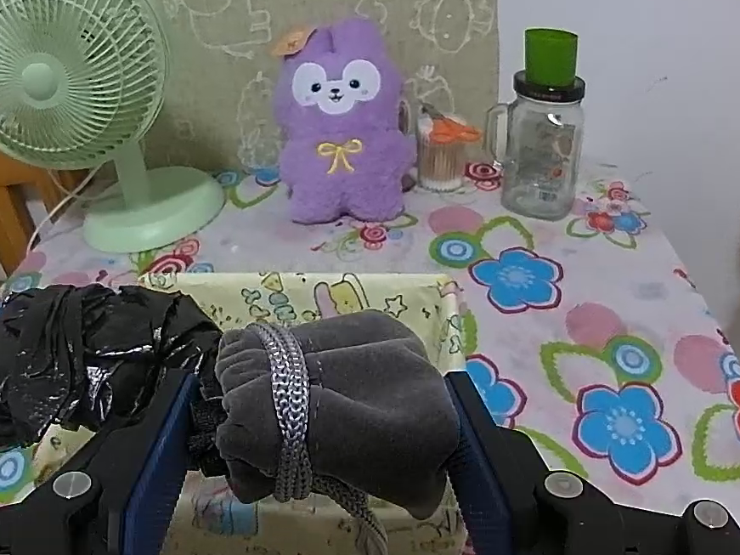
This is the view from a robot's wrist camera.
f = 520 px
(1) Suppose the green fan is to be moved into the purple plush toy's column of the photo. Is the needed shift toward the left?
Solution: no
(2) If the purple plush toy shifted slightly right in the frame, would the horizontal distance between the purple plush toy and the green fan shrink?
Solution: no
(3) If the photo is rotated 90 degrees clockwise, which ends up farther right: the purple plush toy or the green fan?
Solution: the green fan
